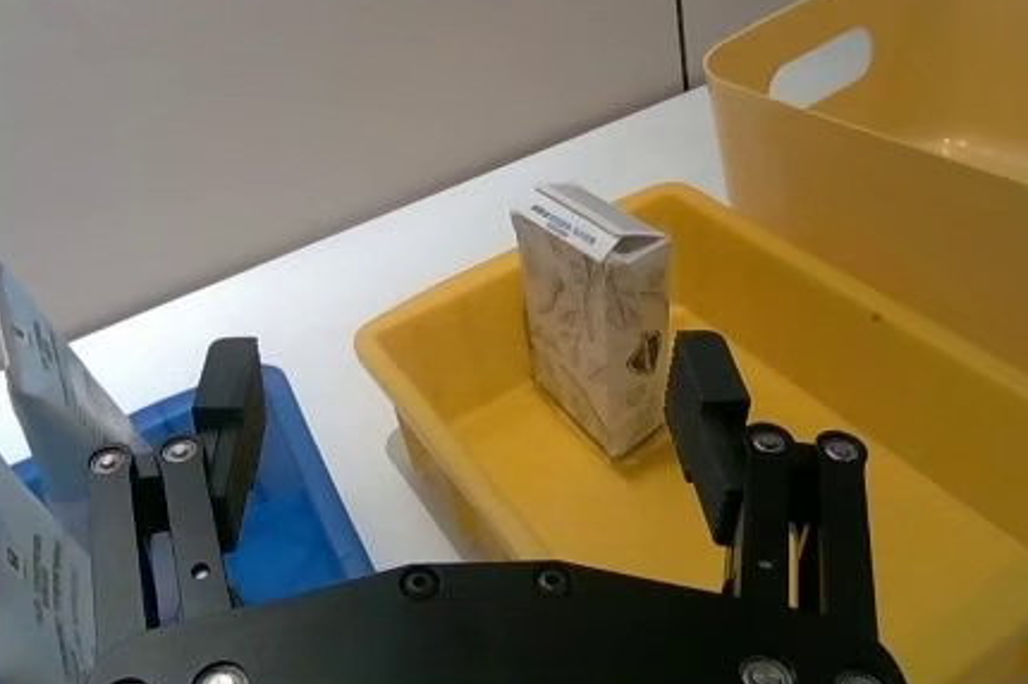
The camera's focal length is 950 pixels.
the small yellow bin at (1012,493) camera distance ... 32.8 cm
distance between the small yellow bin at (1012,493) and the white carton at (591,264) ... 16.8 cm
